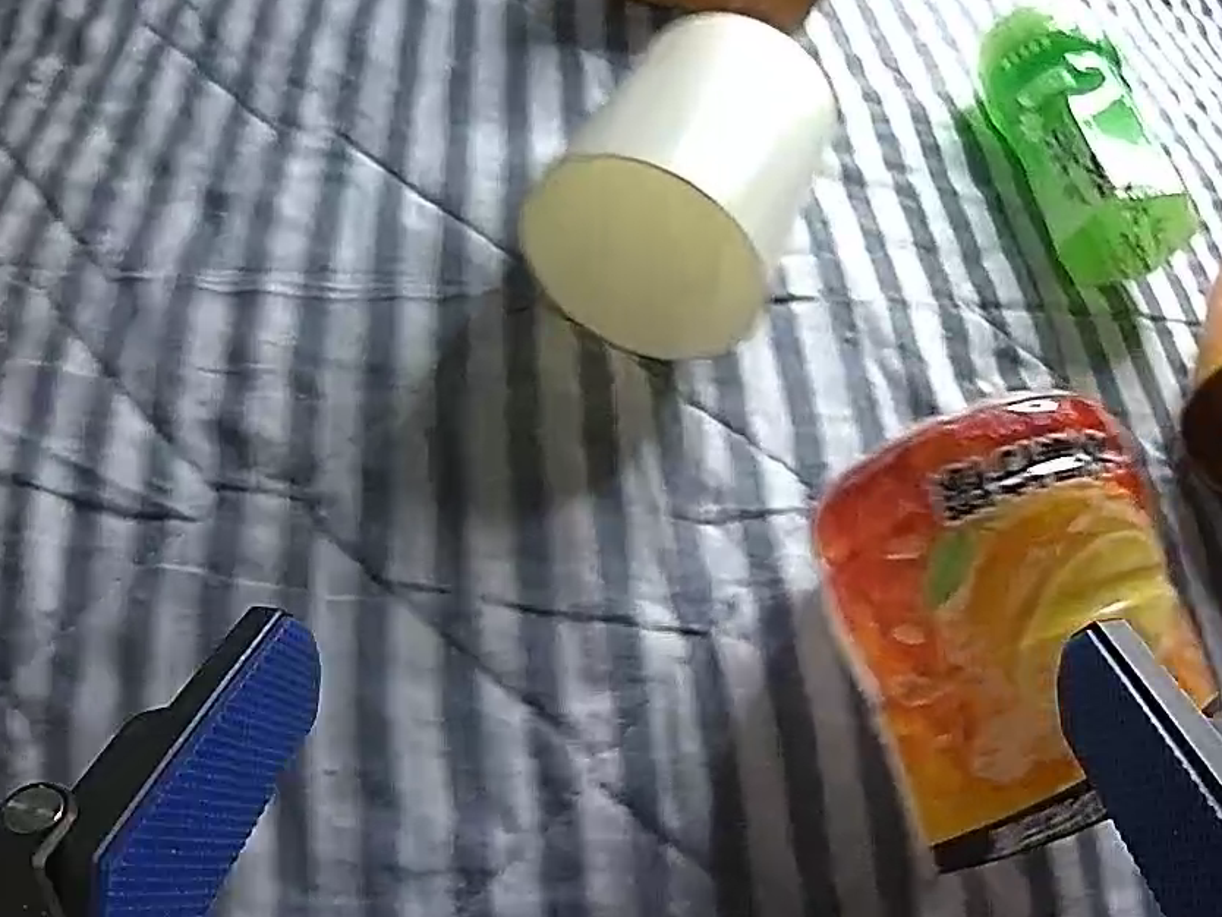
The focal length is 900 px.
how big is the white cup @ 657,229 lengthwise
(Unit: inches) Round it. 4 in end to end.
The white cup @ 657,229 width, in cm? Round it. The white cup @ 657,229: about 6 cm.
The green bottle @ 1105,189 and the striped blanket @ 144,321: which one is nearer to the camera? Looks like the striped blanket.
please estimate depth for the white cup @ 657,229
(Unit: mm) The camera is 238 mm from the white cup @ 657,229.
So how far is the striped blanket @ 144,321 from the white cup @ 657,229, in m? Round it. Straight line: 0.16 m.
